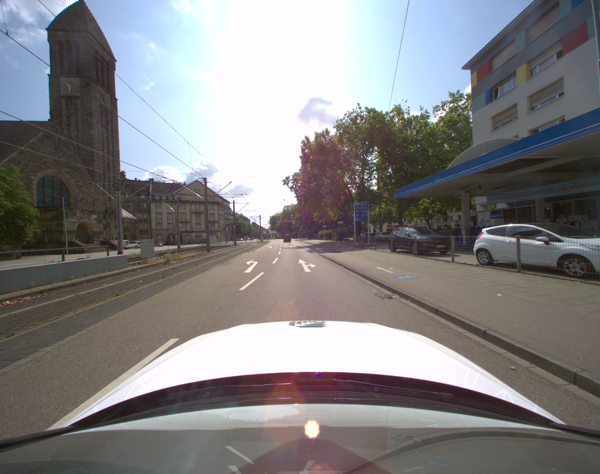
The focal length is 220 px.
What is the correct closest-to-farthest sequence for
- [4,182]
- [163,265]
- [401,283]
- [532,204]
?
[401,283]
[163,265]
[532,204]
[4,182]

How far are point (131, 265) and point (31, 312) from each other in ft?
25.1

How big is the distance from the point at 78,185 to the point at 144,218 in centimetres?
4054

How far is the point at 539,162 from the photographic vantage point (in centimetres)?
1201

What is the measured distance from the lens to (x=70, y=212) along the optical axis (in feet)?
111

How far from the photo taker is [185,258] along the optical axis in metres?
16.0

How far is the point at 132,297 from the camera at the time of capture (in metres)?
5.70

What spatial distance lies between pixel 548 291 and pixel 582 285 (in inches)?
36.2

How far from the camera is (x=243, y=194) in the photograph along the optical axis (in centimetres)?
2331

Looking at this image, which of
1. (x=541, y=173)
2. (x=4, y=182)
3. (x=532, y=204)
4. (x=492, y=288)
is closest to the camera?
(x=492, y=288)

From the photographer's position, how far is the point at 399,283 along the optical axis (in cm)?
632

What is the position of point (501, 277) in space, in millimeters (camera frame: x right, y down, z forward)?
(5302, 1123, 6044)

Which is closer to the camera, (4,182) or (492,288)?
(492,288)

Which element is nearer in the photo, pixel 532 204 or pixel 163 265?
pixel 163 265

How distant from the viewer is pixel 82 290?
6923 millimetres

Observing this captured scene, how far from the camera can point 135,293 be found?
20.3 ft

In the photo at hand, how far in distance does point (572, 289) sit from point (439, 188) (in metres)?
13.5

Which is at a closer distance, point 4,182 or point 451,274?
point 451,274

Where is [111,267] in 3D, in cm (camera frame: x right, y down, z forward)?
(-841, 138, 980)

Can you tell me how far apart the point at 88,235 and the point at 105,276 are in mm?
41803

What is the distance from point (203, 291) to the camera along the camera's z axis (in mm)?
6225

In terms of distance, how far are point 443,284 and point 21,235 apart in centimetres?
3939

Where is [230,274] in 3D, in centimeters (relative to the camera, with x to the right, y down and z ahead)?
(-288, 150, 882)
